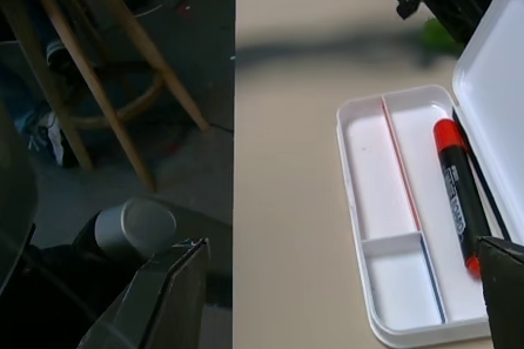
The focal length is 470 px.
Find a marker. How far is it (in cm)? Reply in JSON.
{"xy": [471, 225], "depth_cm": 25.9}
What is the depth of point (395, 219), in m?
0.288
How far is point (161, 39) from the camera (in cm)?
218.8
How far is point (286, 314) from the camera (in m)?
0.264
